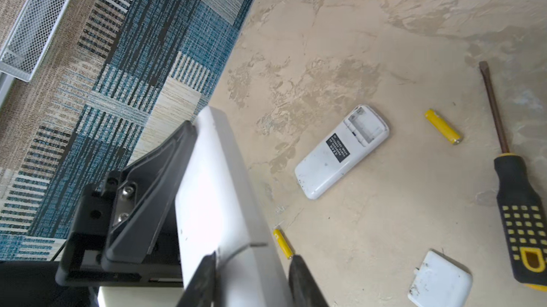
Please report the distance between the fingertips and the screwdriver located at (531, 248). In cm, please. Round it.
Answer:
22 centimetres
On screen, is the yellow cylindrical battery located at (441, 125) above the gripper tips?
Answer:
yes
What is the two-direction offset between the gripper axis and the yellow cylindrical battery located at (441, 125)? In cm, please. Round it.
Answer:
20 centimetres right, 3 centimetres down
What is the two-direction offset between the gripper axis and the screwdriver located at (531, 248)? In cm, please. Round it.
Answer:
20 centimetres right, 7 centimetres down
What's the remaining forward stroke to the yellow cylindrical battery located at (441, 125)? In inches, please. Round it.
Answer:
7 inches
